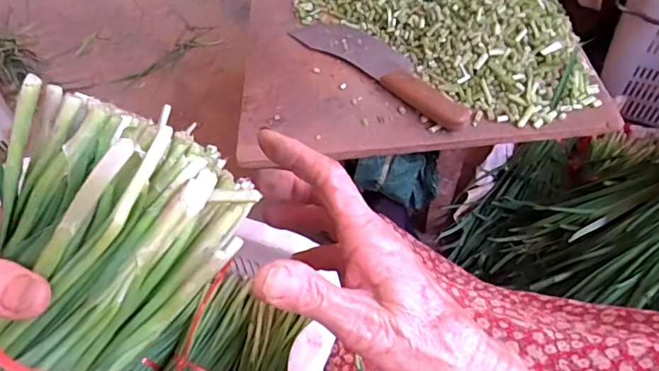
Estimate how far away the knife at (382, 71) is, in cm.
61.1
